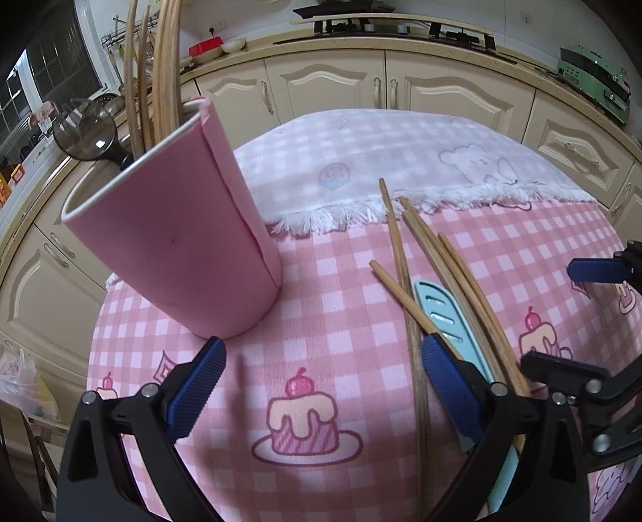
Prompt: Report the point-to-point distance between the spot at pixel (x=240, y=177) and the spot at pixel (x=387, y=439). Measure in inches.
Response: 5

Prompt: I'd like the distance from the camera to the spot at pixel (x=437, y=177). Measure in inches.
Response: 7

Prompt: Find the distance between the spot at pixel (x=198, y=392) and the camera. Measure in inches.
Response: 3

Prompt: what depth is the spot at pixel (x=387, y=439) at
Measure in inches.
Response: 4

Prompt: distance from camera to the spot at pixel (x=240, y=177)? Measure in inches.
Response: 4

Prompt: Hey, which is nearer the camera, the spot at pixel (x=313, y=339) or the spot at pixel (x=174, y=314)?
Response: spot at pixel (x=174, y=314)

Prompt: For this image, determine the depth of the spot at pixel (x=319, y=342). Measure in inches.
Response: 5

